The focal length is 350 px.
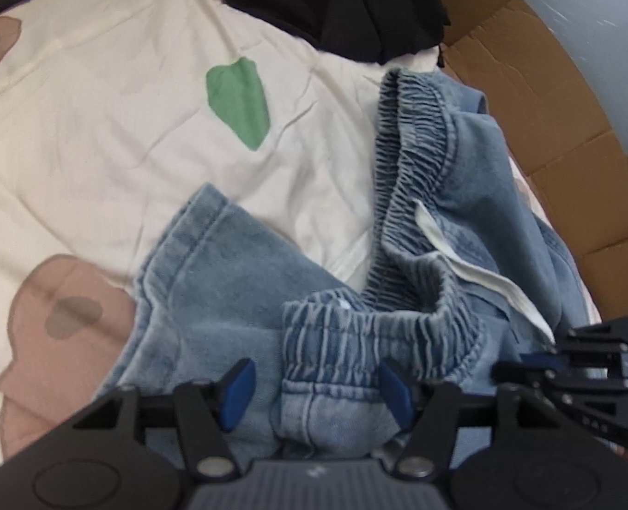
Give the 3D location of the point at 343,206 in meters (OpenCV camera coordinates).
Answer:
(0.021, -0.035, 0.242)

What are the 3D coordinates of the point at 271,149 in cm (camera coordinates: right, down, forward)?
(-2.6, -6.6, 20.5)

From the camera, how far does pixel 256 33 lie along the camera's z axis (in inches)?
9.33

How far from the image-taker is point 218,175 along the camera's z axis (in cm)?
18.7

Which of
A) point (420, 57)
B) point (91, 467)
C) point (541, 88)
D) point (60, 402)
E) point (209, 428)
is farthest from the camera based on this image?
point (541, 88)

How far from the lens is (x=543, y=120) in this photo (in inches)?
18.43

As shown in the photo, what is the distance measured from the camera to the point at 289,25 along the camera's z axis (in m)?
0.252

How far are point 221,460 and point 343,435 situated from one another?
9.5cm

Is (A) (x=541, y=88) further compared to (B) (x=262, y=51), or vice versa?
(A) (x=541, y=88)

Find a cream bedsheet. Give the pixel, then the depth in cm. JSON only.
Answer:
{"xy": [88, 144], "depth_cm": 15.5}

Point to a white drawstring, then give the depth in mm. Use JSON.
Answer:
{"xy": [480, 278], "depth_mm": 212}

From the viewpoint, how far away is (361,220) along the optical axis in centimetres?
24.7

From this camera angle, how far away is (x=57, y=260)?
0.434 ft

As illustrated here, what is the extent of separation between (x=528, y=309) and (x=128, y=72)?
331 millimetres

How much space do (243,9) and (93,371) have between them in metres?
0.299

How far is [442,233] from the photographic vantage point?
8.45 inches

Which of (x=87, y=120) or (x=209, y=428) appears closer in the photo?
(x=209, y=428)

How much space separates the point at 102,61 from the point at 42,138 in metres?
0.071

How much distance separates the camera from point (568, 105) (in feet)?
1.385
